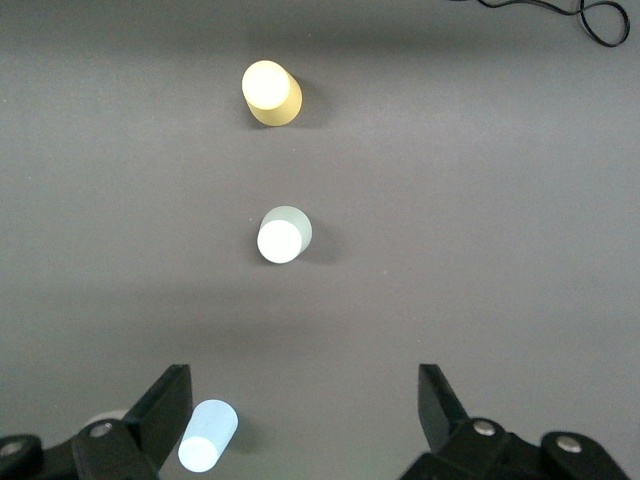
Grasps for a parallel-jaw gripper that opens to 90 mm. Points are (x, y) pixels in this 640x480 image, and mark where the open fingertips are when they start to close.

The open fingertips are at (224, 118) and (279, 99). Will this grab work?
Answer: No

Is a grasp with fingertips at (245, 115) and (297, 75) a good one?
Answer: Yes

